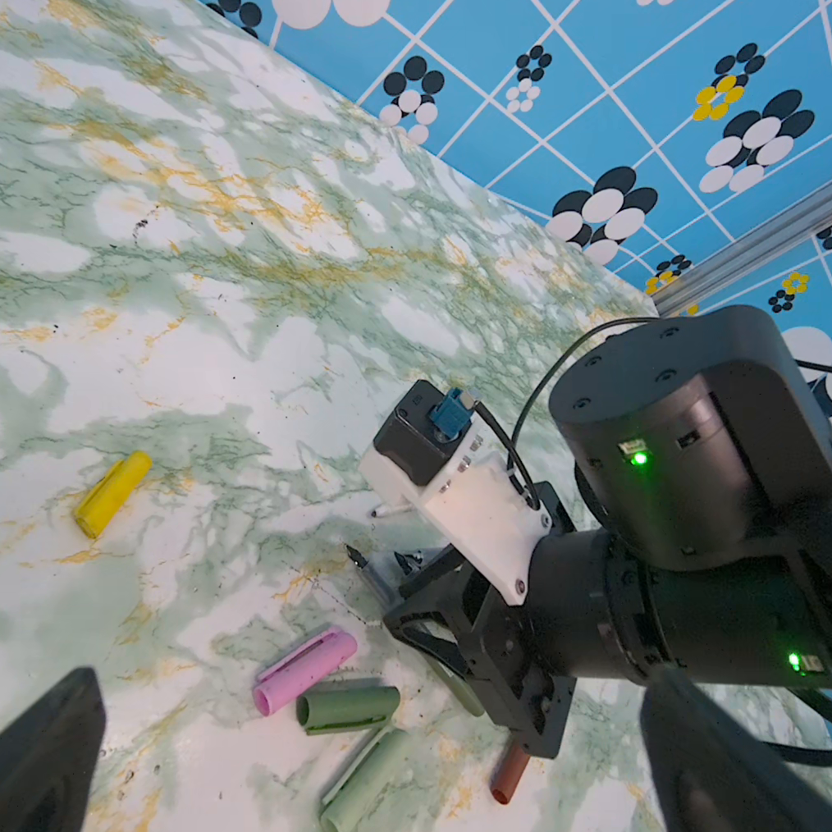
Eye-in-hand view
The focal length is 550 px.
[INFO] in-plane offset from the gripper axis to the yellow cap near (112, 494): left 11 cm, then down 6 cm
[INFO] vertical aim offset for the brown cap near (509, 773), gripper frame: down 24 cm
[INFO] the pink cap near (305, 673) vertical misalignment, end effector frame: down 15 cm
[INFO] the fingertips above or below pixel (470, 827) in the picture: above
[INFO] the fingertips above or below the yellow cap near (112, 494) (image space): below
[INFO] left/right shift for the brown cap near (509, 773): right 8 cm
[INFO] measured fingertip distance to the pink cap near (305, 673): 19 cm
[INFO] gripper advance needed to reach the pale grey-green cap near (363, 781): 9 cm
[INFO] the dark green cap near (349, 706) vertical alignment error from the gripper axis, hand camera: down 17 cm
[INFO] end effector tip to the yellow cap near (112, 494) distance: 19 cm
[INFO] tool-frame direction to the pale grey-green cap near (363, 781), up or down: down
